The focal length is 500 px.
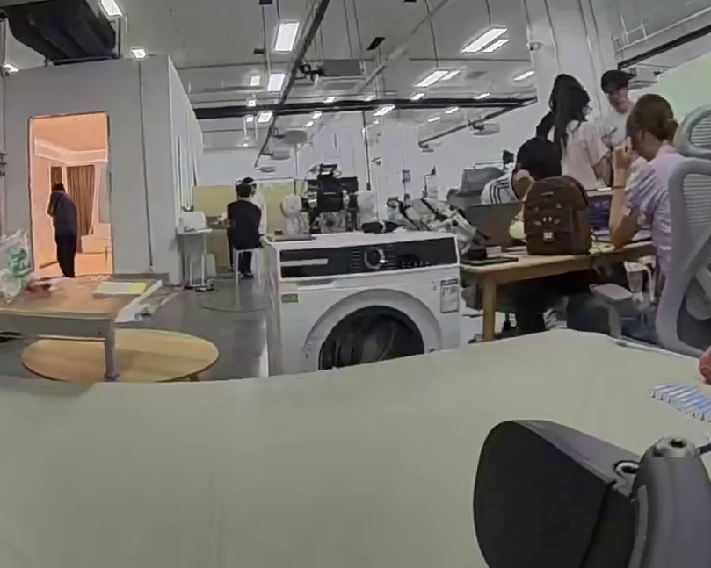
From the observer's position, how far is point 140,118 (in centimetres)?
557.0

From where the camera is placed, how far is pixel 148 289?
1.433 metres

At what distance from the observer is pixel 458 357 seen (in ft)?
4.163

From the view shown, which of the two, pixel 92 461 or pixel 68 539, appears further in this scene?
pixel 92 461

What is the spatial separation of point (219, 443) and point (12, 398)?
50.1 centimetres

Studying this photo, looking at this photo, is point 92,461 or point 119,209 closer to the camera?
point 92,461

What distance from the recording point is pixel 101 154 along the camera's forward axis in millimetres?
5632

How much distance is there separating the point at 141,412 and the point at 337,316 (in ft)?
2.379

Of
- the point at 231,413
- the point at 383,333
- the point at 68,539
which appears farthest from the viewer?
the point at 383,333

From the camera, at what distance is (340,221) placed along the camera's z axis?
2.705 m

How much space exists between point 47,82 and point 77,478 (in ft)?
20.642

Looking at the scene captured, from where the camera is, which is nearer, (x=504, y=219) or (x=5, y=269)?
(x=5, y=269)

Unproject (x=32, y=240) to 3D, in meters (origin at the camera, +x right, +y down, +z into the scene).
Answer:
(-3.945, -0.432, 5.275)

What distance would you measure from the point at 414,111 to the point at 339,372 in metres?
7.823

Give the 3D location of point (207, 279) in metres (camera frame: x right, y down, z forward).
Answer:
(-1.860, -0.034, 6.194)

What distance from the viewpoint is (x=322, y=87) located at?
821.5 centimetres

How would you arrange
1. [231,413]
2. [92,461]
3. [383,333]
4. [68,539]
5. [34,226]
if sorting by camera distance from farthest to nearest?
[34,226], [383,333], [231,413], [92,461], [68,539]

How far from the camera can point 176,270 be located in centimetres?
598.0

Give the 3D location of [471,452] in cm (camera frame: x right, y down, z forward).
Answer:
(18.9, 26.2, 76.4)

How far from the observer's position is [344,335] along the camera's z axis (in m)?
1.576

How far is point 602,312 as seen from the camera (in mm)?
1619

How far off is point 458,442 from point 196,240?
569.2 cm
